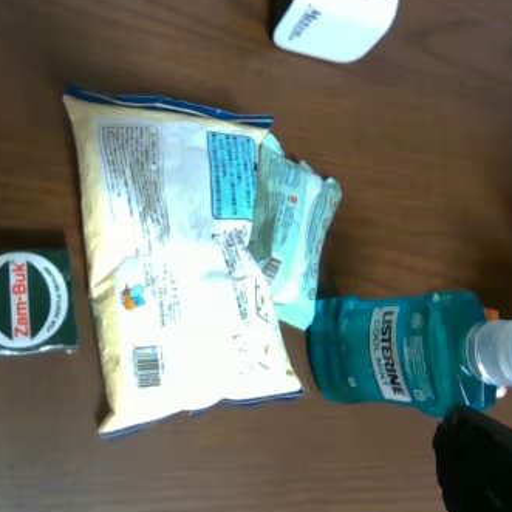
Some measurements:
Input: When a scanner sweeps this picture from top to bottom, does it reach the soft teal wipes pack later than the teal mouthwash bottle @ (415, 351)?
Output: No
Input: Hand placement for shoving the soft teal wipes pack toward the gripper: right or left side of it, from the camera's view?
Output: Right
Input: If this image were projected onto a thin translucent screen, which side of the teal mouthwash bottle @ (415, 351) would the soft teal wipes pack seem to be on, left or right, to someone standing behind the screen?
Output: Right
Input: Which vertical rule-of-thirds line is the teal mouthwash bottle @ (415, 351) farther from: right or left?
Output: Left
